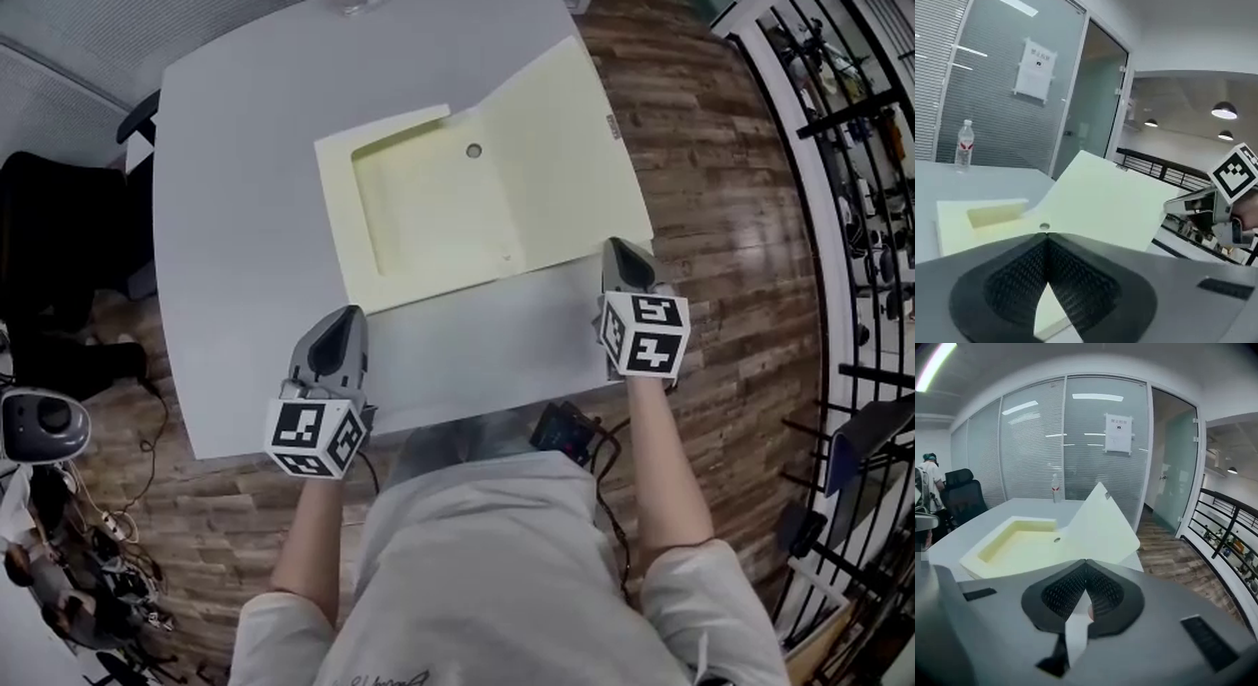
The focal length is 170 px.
Question: Does the gap between the lens and the folder at pixel x=990, y=219 exceed 0.9 metres? (yes/no)
Answer: no

Question: In the actual world, the folder at pixel x=990, y=219 is how far from the spot at x=1071, y=3, in m?
Answer: Going straight from the folder at pixel x=990, y=219 to the spot at x=1071, y=3 covers 1.987 metres.

Question: How much deeper does the spot at x=1205, y=175 sit in the image than the spot at x=1008, y=94, in m?
Answer: Along the viewing axis, the spot at x=1205, y=175 lies beyond the spot at x=1008, y=94 by 0.704 metres.

Question: Which one is deeper in the image, the spot at x=1099, y=51 or the spot at x=1071, y=3?
Answer: When the spot at x=1071, y=3 and the spot at x=1099, y=51 are compared by camera distance, the farther is the spot at x=1099, y=51.

